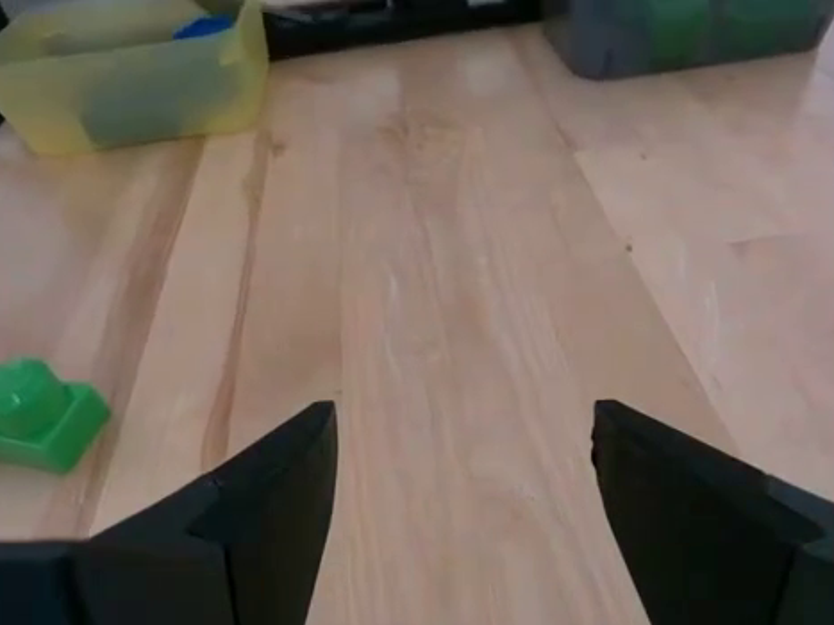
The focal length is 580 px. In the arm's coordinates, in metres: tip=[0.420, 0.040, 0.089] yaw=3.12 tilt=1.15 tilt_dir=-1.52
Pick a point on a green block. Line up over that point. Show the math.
Green block: at (8, 411)
Spot straight below the gripper: (488, 603)
Gap right in the picture ≈ -0.163 m
Gap up in the picture ≈ 0.059 m
Picture right, in the arm's axes = (cos(yaw), sin(yaw)) = (cos(3.12), sin(3.12)) = (-1.000, 0.022)
Picture up, in the arm's axes = (-sin(yaw), cos(yaw)) = (-0.022, -1.000)
Move = gap right × picture right + gap up × picture up = -0.163 × (-1.000, 0.022) + 0.059 × (-0.022, -1.000) = (0.162, -0.063) m
New position = tip + move = (0.420, 0.040) + (0.162, -0.063) = (0.582, -0.023) m
Length of the move = √(0.162² + (-0.063)²) = 0.174 m
Lined up already (within 0.02 m)? 0.174 ≥ 0.02, so no
